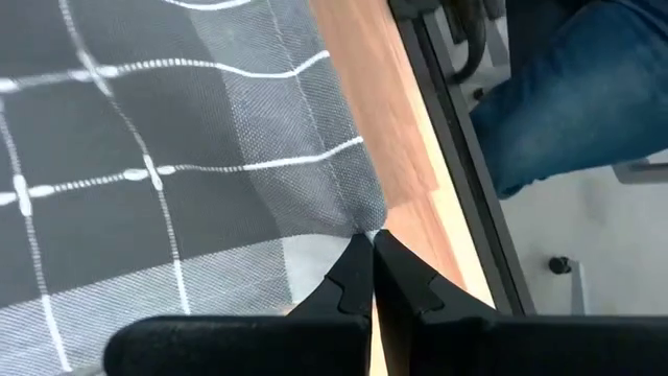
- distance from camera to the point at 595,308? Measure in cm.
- around 121cm
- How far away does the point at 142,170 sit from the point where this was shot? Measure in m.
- around 0.11m
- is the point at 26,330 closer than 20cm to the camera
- yes
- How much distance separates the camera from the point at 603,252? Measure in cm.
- around 122cm
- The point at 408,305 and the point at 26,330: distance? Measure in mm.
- around 114mm
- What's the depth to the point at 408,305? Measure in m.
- around 0.06m
